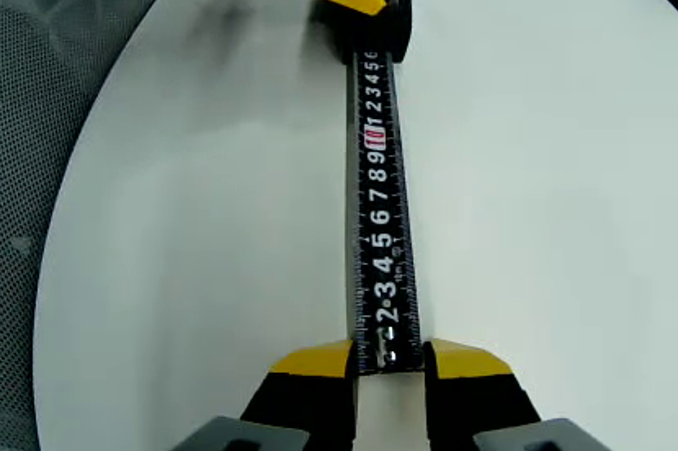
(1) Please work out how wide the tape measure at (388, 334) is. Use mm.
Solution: Around 22 millimetres across.
